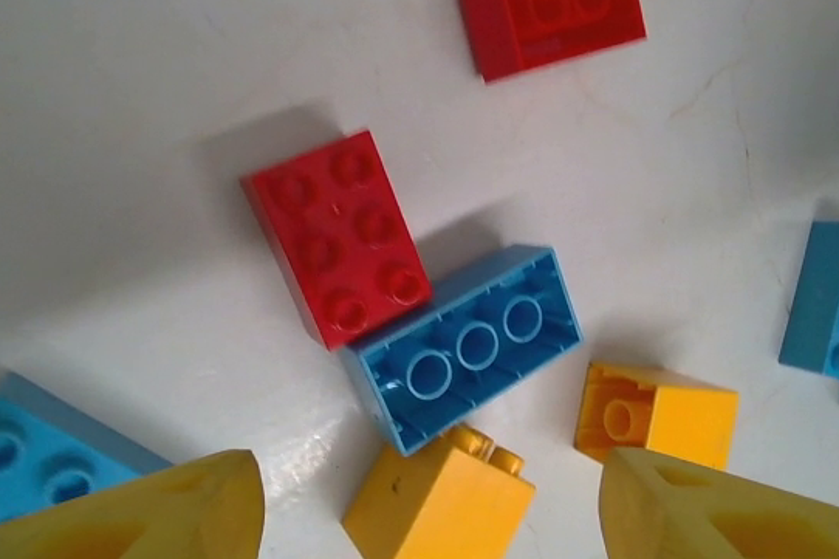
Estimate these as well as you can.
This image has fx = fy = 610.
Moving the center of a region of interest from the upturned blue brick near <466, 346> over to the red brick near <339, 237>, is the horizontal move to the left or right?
left
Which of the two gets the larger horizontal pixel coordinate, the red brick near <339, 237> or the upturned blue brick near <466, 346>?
the upturned blue brick
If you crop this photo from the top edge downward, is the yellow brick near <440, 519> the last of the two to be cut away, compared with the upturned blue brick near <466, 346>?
yes
